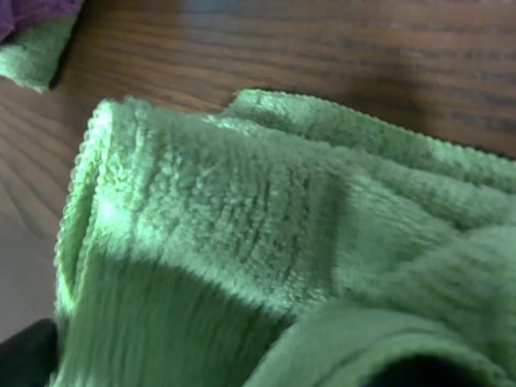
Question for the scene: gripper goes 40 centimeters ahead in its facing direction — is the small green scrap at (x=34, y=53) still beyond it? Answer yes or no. no
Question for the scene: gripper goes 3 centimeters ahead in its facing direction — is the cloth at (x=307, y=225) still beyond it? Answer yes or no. no
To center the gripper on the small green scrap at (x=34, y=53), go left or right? left
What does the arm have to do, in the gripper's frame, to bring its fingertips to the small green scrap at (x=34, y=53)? left: 10.5 centimeters / up: 6.2 centimeters / forward: 17.6 centimeters
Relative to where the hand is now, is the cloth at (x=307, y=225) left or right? right
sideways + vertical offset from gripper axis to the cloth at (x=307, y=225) right: 2.6 centimeters / up: 2.6 centimeters
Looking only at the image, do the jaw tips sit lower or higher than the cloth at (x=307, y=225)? lower
